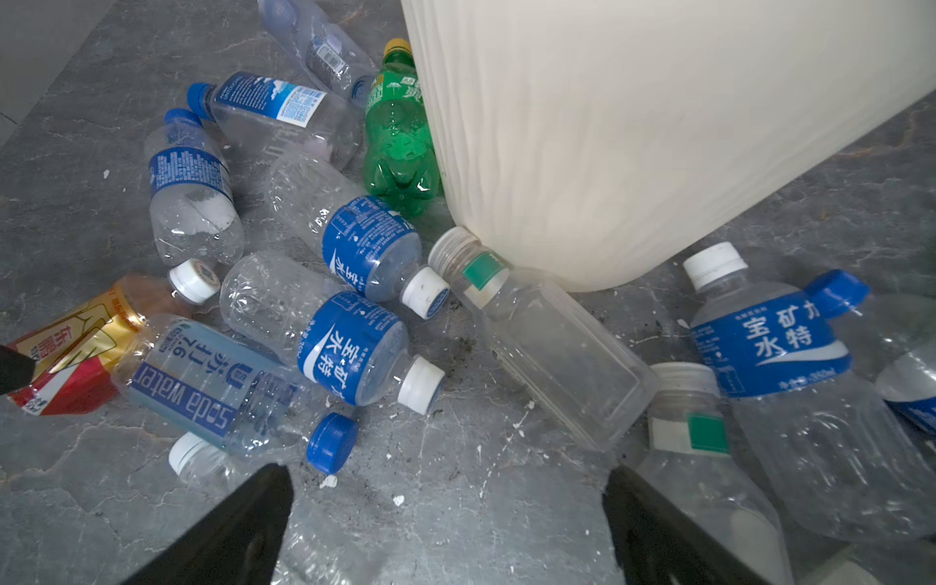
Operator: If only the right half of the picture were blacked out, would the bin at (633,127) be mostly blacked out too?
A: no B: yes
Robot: B: yes
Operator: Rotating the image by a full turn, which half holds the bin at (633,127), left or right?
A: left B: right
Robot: B: right
